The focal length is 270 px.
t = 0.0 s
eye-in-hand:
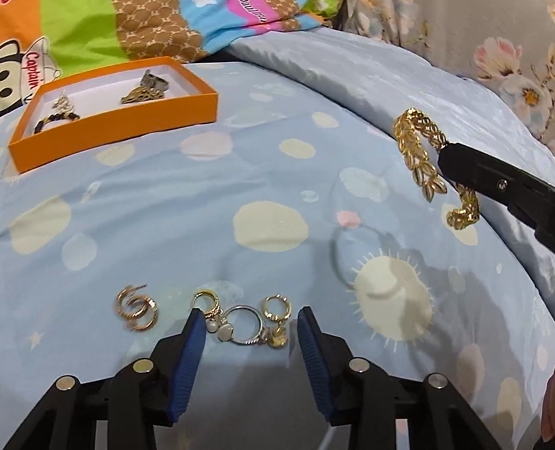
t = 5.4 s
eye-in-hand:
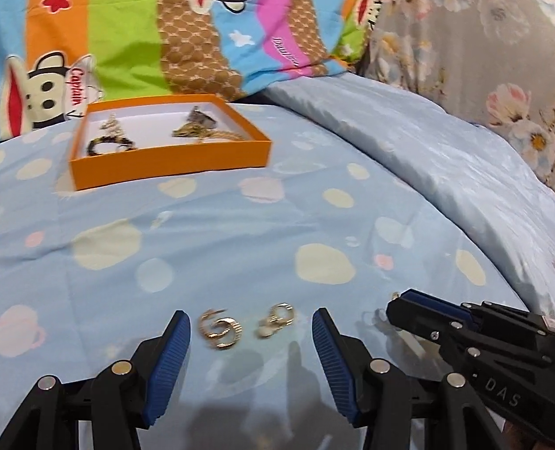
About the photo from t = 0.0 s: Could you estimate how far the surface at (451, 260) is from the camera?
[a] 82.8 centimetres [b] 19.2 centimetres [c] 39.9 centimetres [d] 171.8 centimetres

[b]

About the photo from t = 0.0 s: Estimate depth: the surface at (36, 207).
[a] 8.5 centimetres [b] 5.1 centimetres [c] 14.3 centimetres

[c]

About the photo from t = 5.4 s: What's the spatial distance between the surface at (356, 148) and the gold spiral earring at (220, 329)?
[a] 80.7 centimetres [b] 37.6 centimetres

[b]

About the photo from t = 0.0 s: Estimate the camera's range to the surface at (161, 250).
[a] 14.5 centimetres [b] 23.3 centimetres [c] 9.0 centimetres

[a]

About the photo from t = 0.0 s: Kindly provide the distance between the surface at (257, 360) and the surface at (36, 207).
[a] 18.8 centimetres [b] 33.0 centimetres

[a]

